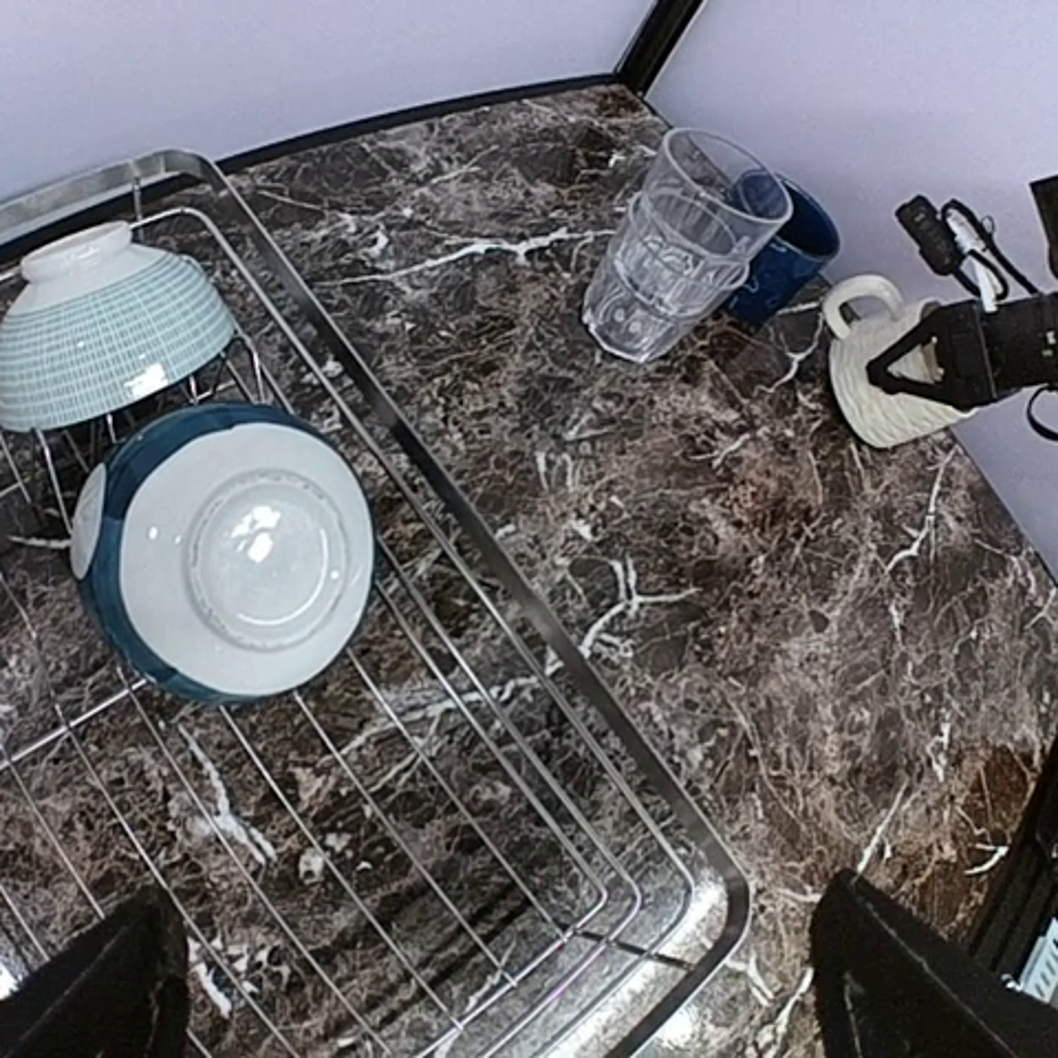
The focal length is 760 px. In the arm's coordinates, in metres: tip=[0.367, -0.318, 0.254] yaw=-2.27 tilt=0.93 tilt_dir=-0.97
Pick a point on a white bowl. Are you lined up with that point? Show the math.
White bowl: pixel (117, 318)
Spot straight below the gripper: (315, 895)
Gap right in the image: about -0.103 m
Gap up in the image: about 0.189 m
Image right, in the arm's axes = (cos(yaw), sin(yaw)) = (cos(-2.27), sin(-2.27)) = (-0.644, -0.765)
Image up, in the arm's axes = (-sin(yaw), cos(yaw)) = (0.765, -0.644)
Move = gap right * image right + gap up * image up = -0.103 * (-0.644, -0.765) + 0.189 * (0.765, -0.644) = (0.211, -0.043) m
Goal = tip + move = (0.367, -0.318) + (0.211, -0.043) = (0.578, -0.361) m
Length of the move = sqrt(0.211^2 + (-0.043)^2) = 0.215 m
Lined up (within 0.02 m)? 0.215 >= 0.02, so no
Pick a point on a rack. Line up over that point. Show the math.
Rack: pixel (430, 849)
Spot straight below the gripper: (315, 895)
Gap right in the image: about 0.052 m
Gap up in the image: about 0.023 m
Image right, in the arm's axes = (cos(yaw), sin(yaw)) = (cos(-2.27), sin(-2.27)) = (-0.644, -0.765)
Image up, in the arm's axes = (-sin(yaw), cos(yaw)) = (0.765, -0.644)
Move = gap right * image right + gap up * image up = 0.052 * (-0.644, -0.765) + 0.023 * (0.765, -0.644) = (-0.016, -0.055) m
Goal = tip + move = (0.367, -0.318) + (-0.016, -0.055) = (0.351, -0.373) m
Length of the move = sqrt((-0.016)^2 + (-0.055)^2) = 0.057 m
Lined up before the move (within 0.02 m)? 0.057 >= 0.02, so no
